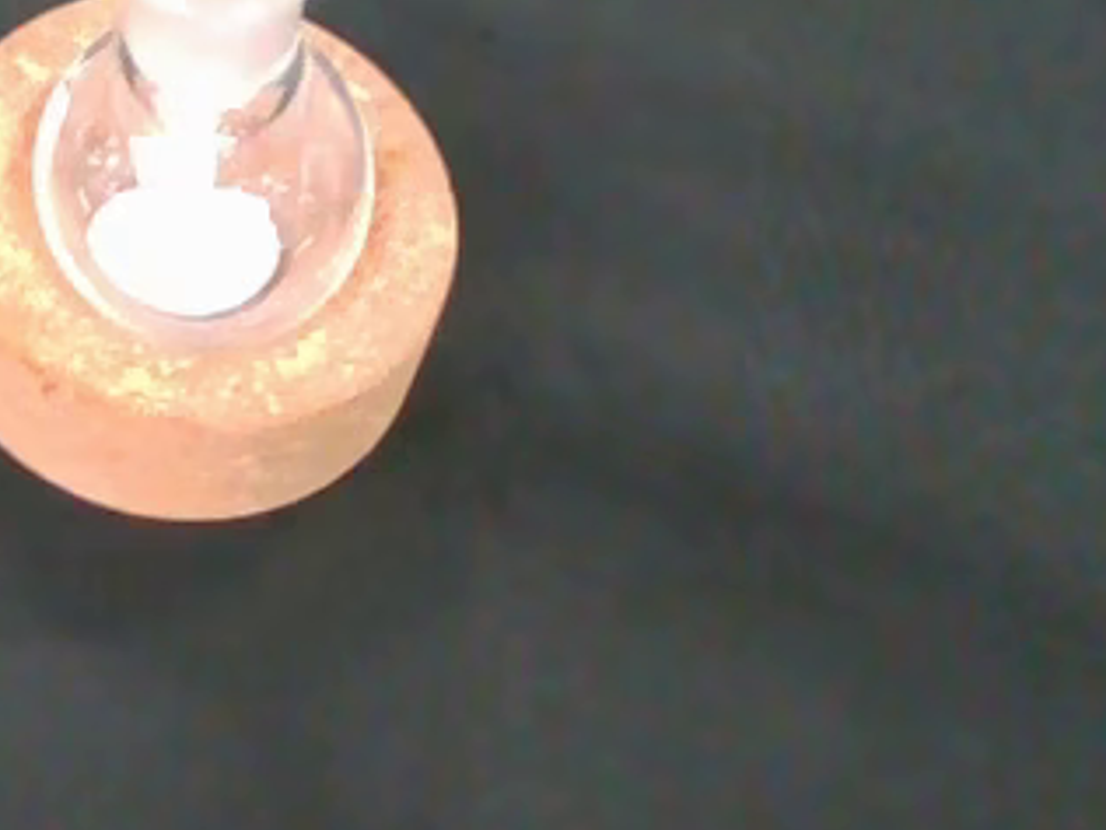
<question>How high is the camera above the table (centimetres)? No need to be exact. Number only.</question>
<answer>29</answer>
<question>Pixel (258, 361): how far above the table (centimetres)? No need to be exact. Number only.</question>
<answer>3</answer>
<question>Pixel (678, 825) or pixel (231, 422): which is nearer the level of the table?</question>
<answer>pixel (678, 825)</answer>
